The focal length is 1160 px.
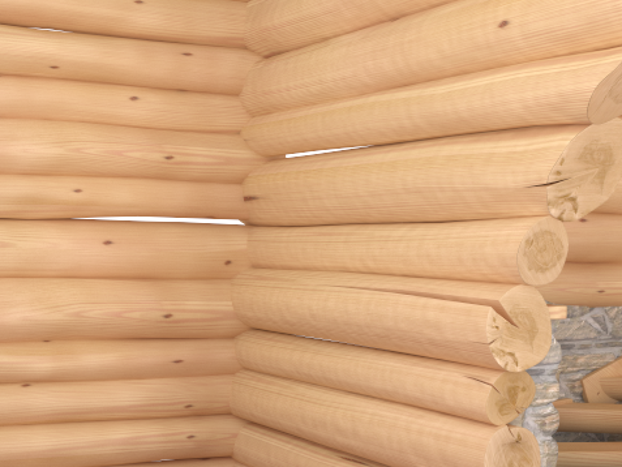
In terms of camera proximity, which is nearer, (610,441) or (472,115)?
(472,115)

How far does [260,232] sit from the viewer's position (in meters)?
8.66

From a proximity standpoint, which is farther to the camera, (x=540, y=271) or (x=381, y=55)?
(x=381, y=55)

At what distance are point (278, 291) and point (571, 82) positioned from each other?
3032 millimetres

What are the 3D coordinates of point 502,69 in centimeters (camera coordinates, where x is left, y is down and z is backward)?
(-99, -85, -610)

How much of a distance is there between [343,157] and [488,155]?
154 cm

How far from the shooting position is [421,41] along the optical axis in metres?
6.62

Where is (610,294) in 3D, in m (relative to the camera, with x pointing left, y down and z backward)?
(-2.07, 0.42, -8.05)

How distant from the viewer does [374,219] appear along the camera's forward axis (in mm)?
7333

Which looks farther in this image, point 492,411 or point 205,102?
point 205,102

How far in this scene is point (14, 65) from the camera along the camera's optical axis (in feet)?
25.8

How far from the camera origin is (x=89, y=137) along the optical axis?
8.11 meters

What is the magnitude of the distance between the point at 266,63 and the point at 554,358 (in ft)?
10.8

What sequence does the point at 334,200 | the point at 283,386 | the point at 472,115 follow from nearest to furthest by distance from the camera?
the point at 472,115 → the point at 334,200 → the point at 283,386

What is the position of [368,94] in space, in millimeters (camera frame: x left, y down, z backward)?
(-356, -863, -7296)

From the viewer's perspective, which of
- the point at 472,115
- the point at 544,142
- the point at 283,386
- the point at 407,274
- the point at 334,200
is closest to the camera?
the point at 544,142

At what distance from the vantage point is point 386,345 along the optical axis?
273 inches

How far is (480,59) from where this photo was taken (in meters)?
6.24

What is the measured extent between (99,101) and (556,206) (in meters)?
3.64

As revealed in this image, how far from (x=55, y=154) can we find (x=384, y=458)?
10.2 ft

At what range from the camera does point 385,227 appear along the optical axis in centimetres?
722

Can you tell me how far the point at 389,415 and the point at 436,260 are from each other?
0.98m

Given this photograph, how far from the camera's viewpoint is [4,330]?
25.7 ft
